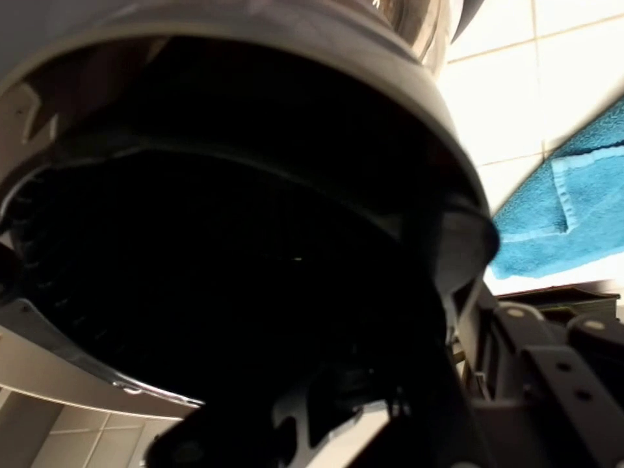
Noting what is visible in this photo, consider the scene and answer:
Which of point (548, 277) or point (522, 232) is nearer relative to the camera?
point (522, 232)

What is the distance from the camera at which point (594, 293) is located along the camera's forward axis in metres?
0.54

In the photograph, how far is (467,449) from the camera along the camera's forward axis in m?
0.07

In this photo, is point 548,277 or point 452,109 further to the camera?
point 548,277

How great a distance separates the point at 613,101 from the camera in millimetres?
392

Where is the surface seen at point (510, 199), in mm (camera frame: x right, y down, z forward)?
(204, -35, 474)

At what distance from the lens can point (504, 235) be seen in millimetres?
493

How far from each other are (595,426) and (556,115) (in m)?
0.40

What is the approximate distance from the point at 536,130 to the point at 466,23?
12.5 centimetres

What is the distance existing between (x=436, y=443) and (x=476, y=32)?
1.225 feet

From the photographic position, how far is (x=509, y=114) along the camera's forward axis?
0.42m

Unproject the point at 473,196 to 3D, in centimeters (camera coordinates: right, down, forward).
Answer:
(3.8, -0.9, 11.0)

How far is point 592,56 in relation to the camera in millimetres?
369

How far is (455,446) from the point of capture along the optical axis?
73mm

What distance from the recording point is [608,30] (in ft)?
1.16

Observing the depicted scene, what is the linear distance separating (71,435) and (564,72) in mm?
816

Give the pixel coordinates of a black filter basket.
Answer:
(223, 247)

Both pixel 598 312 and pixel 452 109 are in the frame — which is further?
pixel 598 312
